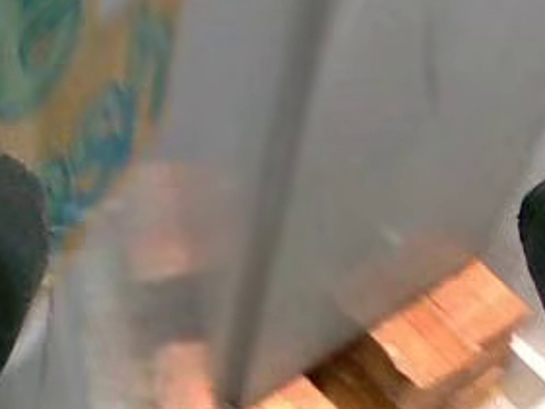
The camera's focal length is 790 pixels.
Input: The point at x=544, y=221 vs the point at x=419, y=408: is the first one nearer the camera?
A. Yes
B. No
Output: A. Yes
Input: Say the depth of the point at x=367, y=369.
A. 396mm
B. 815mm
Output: B. 815mm
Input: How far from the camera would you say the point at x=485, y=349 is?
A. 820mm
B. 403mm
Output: A. 820mm
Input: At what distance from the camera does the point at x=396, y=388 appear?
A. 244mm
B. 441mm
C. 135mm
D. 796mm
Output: D. 796mm
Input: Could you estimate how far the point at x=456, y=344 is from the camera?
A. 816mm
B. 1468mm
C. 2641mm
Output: A. 816mm
